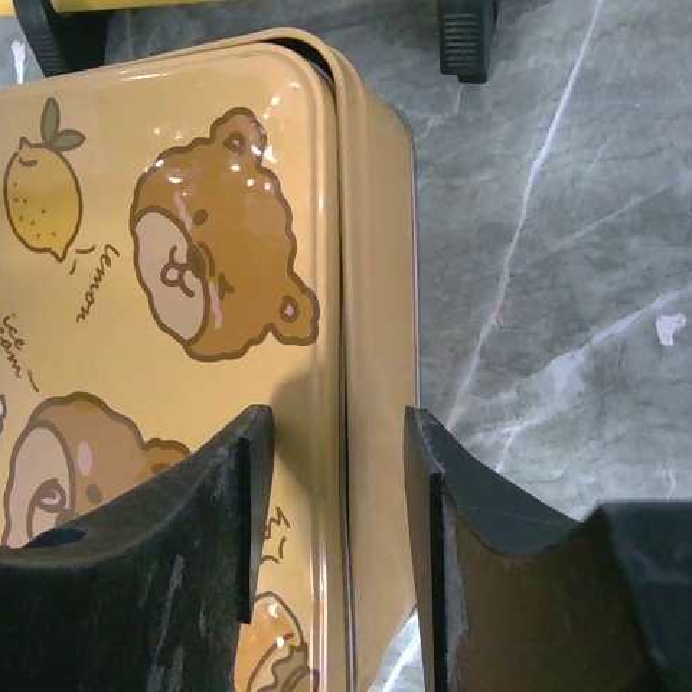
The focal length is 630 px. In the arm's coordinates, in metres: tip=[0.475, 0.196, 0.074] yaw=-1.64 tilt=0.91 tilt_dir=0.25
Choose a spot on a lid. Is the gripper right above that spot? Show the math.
Lid: pixel (91, 303)
Spot straight below the gripper: (340, 421)
Error right in the image ≈ -0.074 m
Error up in the image ≈ 0.029 m
Image right, in the arm's axes = (cos(yaw), sin(yaw)) = (cos(-1.64), sin(-1.64)) = (-0.069, -0.998)
Image up, in the arm's axes = (-sin(yaw), cos(yaw)) = (0.998, -0.069)
Move = error right · image right + error up · image up = -0.074 · (-0.069, -0.998) + 0.029 · (0.998, -0.069) = (0.034, 0.072) m
Goal = tip + move = (0.475, 0.196) + (0.034, 0.072) = (0.509, 0.268) m
Length of the move = √(0.034² + 0.072²) = 0.080 m
Lined up (within 0.02 m)? 0.080 ≥ 0.02, so no
